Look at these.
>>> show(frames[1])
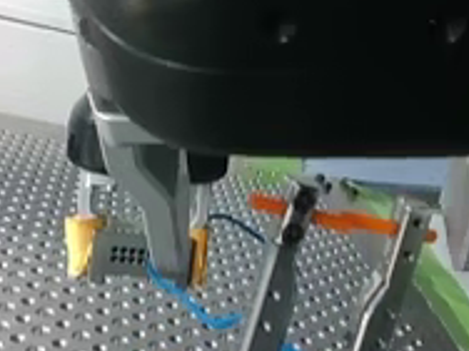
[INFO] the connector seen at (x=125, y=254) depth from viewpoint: 35.4 cm.
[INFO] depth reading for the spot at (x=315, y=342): 44.7 cm.
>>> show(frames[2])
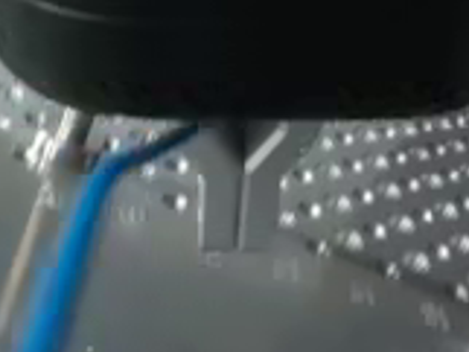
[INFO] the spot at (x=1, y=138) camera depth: 21.9 cm.
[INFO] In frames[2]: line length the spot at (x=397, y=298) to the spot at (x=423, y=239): 4.0 cm.
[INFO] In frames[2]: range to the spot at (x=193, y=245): 21.0 cm.
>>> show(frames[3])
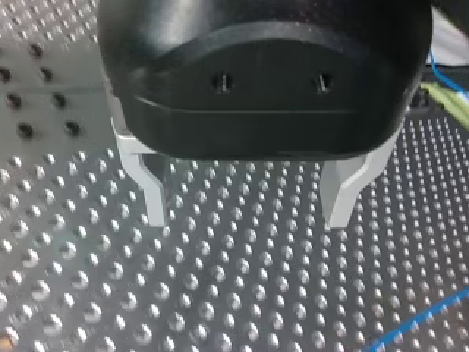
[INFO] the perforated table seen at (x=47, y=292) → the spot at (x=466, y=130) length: 56.0 cm.
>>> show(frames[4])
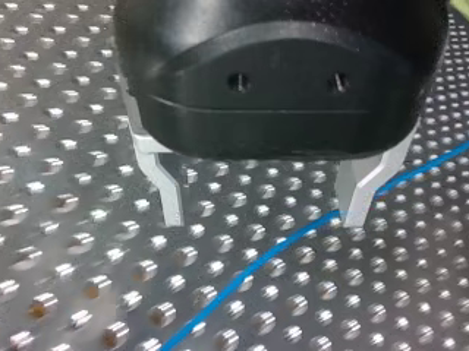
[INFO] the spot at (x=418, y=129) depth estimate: 33.6 cm.
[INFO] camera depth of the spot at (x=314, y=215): 24.1 cm.
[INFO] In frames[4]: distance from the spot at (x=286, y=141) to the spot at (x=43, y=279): 11.7 cm.
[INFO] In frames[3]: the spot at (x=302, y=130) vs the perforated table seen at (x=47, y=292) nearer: The spot at (x=302, y=130).
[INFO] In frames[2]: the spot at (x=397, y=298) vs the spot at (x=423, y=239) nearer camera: The spot at (x=397, y=298).
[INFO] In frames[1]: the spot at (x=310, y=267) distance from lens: 56.0 cm.
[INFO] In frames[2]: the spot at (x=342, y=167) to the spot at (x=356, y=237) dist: 4.3 cm.
